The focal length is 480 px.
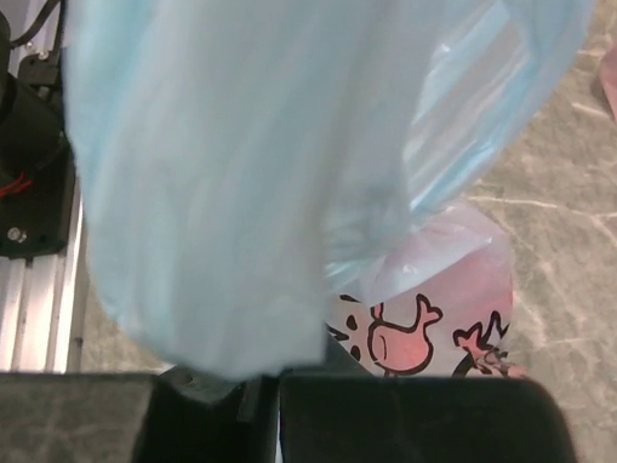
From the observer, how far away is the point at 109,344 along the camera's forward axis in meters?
0.338

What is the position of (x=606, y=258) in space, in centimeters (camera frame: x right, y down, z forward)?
(18.3, 1.7, 29.2)

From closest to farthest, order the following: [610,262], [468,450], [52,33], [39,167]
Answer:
[468,450] → [610,262] → [39,167] → [52,33]

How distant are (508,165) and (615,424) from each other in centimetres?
16.7

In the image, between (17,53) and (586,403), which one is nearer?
(586,403)

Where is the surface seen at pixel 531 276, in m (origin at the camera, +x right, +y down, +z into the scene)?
(0.139, 0.028, 0.297)

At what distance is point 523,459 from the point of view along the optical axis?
3.0cm

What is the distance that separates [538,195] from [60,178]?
362mm

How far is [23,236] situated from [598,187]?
0.419 meters

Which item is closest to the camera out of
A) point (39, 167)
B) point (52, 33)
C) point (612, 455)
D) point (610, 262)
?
point (612, 455)

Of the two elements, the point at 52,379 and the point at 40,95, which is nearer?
the point at 52,379

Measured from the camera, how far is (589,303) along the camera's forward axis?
0.286 meters

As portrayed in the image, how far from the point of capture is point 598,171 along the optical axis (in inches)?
12.24

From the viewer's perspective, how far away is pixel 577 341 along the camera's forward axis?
280mm

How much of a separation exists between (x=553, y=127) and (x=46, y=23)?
1.514 feet

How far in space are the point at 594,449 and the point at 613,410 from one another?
0.024 m

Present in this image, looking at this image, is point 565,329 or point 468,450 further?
point 565,329

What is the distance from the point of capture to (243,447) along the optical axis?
62 mm

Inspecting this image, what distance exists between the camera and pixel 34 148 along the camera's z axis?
1.218 ft

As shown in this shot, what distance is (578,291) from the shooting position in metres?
0.289

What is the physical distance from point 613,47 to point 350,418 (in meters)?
0.357

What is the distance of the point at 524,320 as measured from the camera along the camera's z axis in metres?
0.288

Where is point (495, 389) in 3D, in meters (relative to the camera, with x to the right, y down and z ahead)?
(0.013, 0.011, 0.033)
